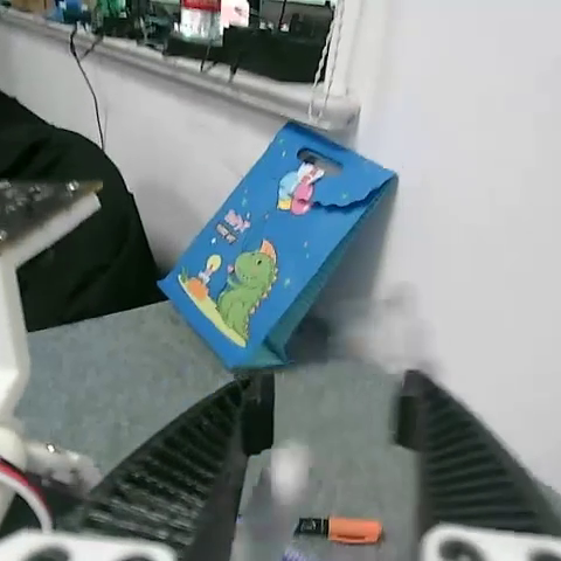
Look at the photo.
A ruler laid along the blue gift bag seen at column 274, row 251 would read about 27.9 cm.
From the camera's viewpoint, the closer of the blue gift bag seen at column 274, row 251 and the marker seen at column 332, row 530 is the marker.
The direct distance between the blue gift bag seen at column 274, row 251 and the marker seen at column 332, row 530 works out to 30.3 cm.
